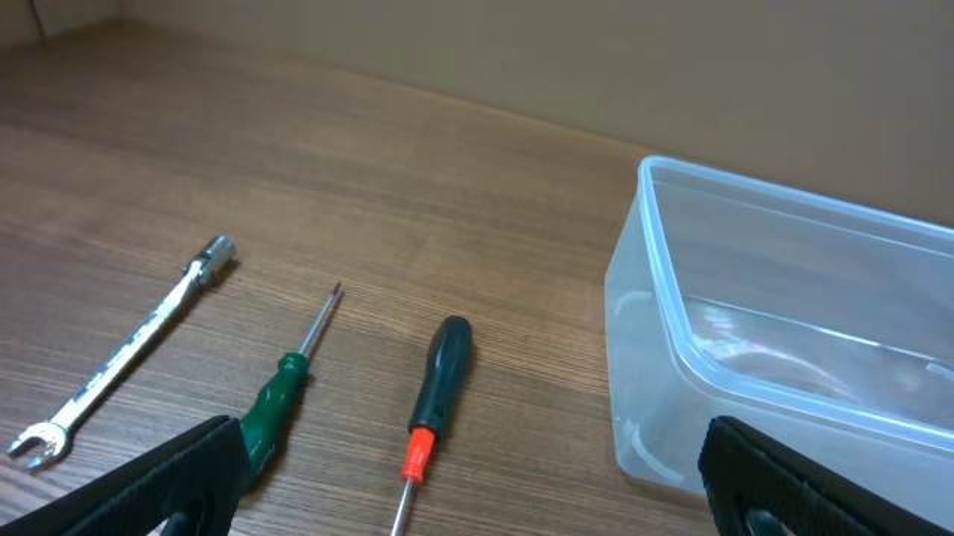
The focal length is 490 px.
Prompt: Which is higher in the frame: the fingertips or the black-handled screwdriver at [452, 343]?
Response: In the frame, the black-handled screwdriver at [452, 343] appears higher than the fingertips.

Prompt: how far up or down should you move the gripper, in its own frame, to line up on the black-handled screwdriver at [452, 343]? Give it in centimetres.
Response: It's 8.3 cm down in the gripper's frame.

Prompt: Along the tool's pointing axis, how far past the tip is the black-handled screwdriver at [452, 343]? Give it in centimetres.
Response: The black-handled screwdriver at [452, 343] is 15.3 cm ahead.

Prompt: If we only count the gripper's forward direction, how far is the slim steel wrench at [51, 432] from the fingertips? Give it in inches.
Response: That'd be 3.2 in.

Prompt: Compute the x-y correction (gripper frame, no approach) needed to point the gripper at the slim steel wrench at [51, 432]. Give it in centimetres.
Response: The alignment correction needed for the slim steel wrench at [51, 432] in the tool frame is 18.2 cm to the left and 8.1 cm down.

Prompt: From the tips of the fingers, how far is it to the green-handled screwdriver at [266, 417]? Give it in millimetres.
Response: The green-handled screwdriver at [266, 417] is 162 mm away.

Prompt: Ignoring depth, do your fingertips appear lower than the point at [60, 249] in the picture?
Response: Yes.

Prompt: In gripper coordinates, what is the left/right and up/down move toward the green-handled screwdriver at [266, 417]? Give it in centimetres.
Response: Shift 9.6 cm to the left and 8.6 cm down.

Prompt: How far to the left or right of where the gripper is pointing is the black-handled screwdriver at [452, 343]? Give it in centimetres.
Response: Should be 1.4 cm to the left.

